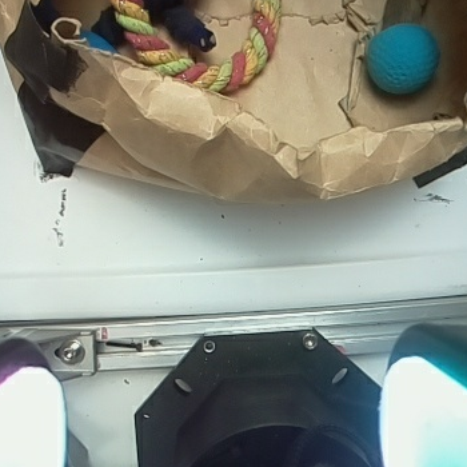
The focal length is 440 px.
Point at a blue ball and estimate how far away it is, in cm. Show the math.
Location: (402, 56)
Opposite edges: (366, 59), (438, 59)
Size in the image = 438 - 366 = 72 px
Physical size ≈ 4.1 cm
Depth = focal length × physical size / size in the image = 440 × 4.1 / 72 = 25.1 cm
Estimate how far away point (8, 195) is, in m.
0.29
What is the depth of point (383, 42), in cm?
25.6
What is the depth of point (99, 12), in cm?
28.5
